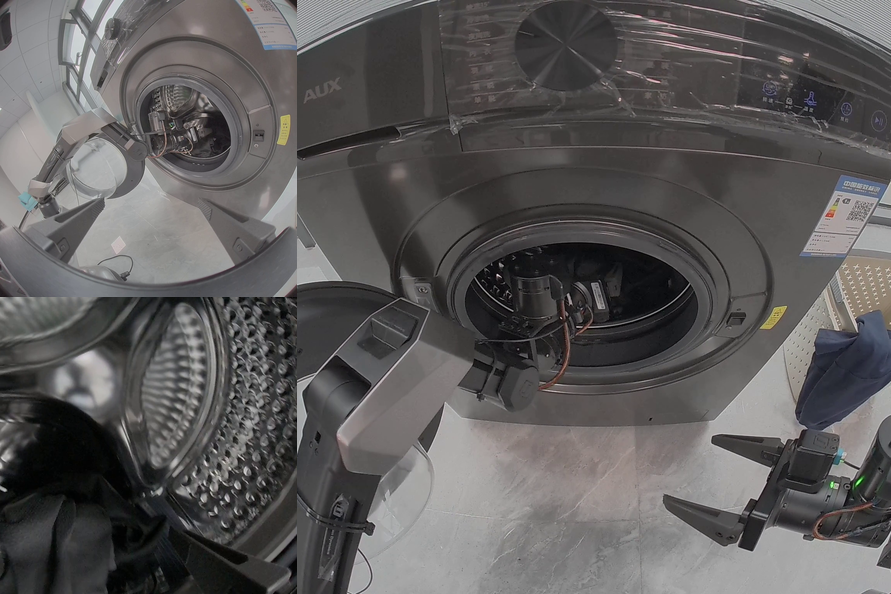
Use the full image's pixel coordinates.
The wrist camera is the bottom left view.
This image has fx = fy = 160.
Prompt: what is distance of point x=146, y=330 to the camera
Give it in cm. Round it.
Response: I'd estimate 18 centimeters.

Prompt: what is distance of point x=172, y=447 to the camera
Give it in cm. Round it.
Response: I'd estimate 32 centimeters.

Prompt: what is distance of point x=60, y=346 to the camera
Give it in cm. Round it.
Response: I'd estimate 14 centimeters.

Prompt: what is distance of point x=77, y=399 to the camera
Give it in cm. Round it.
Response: I'd estimate 18 centimeters.

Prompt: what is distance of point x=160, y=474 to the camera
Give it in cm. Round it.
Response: I'd estimate 33 centimeters.

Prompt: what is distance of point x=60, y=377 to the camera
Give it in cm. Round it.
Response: I'd estimate 15 centimeters.

